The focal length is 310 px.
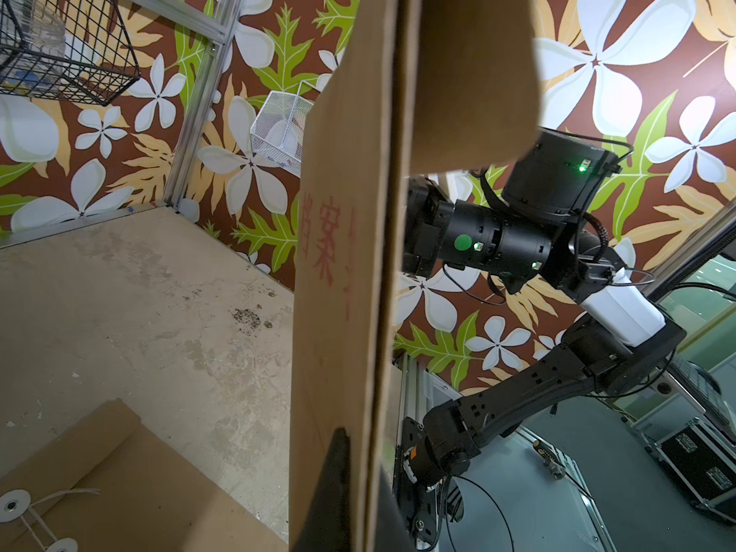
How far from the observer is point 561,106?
1.927ft

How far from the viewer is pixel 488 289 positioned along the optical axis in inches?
29.03

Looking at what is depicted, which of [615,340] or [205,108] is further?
[205,108]

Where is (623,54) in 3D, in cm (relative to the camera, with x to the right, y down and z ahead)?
(43.7, -35.7, 54.6)

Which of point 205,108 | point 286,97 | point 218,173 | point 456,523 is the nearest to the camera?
point 456,523

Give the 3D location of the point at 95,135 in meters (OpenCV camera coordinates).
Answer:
(-0.484, -0.235, 0.526)

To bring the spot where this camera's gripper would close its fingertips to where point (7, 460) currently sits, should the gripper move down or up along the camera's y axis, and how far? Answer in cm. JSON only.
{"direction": "down", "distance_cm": 12.3}

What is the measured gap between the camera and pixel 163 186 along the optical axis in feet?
2.490

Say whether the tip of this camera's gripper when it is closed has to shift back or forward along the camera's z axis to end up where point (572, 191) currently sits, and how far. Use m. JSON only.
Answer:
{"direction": "forward", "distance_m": 0.154}

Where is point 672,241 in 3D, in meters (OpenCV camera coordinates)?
(0.602, -0.065, 0.640)

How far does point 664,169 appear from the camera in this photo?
0.598 m

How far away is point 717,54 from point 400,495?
0.853 m

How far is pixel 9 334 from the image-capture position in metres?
0.369

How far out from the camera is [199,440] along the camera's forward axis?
0.409 meters

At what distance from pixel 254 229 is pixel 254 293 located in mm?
201

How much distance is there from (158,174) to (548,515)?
114.4cm

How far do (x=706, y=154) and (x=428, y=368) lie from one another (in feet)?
2.234

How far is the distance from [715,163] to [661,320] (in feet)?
1.280

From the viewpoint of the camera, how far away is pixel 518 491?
2.278ft

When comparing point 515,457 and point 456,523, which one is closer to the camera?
point 456,523

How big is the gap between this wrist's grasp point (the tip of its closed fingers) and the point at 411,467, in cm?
53.1

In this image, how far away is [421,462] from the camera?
54.0 centimetres

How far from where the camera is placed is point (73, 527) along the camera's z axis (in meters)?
0.289

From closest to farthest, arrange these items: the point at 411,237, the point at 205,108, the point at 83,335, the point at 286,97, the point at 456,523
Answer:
the point at 411,237, the point at 83,335, the point at 456,523, the point at 286,97, the point at 205,108

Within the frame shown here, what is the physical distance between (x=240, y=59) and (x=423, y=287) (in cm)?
63.8

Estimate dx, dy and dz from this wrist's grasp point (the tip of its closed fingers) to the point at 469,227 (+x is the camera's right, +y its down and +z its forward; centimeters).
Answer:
(9.4, -8.9, 18.2)

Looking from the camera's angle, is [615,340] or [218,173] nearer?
[615,340]
